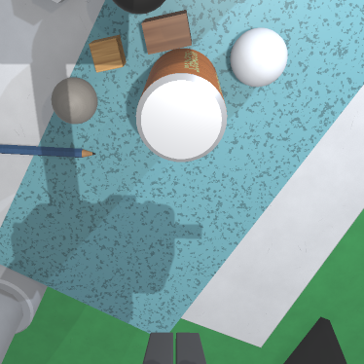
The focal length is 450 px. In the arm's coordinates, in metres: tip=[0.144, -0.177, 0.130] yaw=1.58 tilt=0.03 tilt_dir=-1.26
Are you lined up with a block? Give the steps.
Block: at (166, 32)
Where the gripper would land: (181, 154)
Offset right in the picture ≈ -0.014 m
Offset up in the picture ≈ 0.075 m
Picture right, in the arm's axes = (cos(yaw), sin(yaw)) = (cos(1.58), sin(1.58)) = (-0.009, 1.000)
Picture up, in the arm's axes = (-sin(yaw), cos(yaw)) = (-1.000, -0.009)
Move = offset right · picture right + offset up · picture up = -0.014 · (-0.009, 1.000) + 0.075 · (-1.000, -0.009) = (-0.075, -0.015) m
New position = tip + move = (0.144, -0.177) + (-0.075, -0.015) = (0.069, -0.192) m
Length of the move = √((-0.075)² + (-0.015)²) = 0.076 m
Lined up (within 0.02 m)? 0.076 ≥ 0.02, so no
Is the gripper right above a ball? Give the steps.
Ball: at (259, 56)
Where the gripper would land: (181, 154)
Offset right in the picture ≈ 0.063 m
Offset up in the picture ≈ 0.056 m
Picture right, in the arm's axes = (cos(yaw), sin(yaw)) = (cos(1.58), sin(1.58)) = (-0.009, 1.000)
Picture up, in the arm's axes = (-sin(yaw), cos(yaw)) = (-1.000, -0.009)
Move = offset right · picture right + offset up · picture up = 0.063 · (-0.009, 1.000) + 0.056 · (-1.000, -0.009) = (-0.057, 0.062) m
New position = tip + move = (0.144, -0.177) + (-0.057, 0.062) = (0.087, -0.115) m
Length of the move = √((-0.057)² + 0.062²) = 0.084 m
Lined up (within 0.02 m)? 0.084 ≥ 0.02, so no
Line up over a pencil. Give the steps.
Pencil: at (32, 150)
Where the gripper would land: (181, 154)
Offset right in the picture ≈ -0.153 m
Offset up in the picture ≈ -0.041 m
Picture right, in the arm's axes = (cos(yaw), sin(yaw)) = (cos(1.58), sin(1.58)) = (-0.009, 1.000)
Picture up, in the arm's axes = (-sin(yaw), cos(yaw)) = (-1.000, -0.009)
Move = offset right · picture right + offset up · picture up = -0.153 · (-0.009, 1.000) + (-0.041) · (-1.000, -0.009) = (0.042, -0.153) m
New position = tip + move = (0.144, -0.177) + (0.042, -0.153) = (0.186, -0.330) m
Length of the move = √(0.042² + (-0.153)²) = 0.159 m
Lined up before moving (within 0.02 m)? 0.159 ≥ 0.02, so no
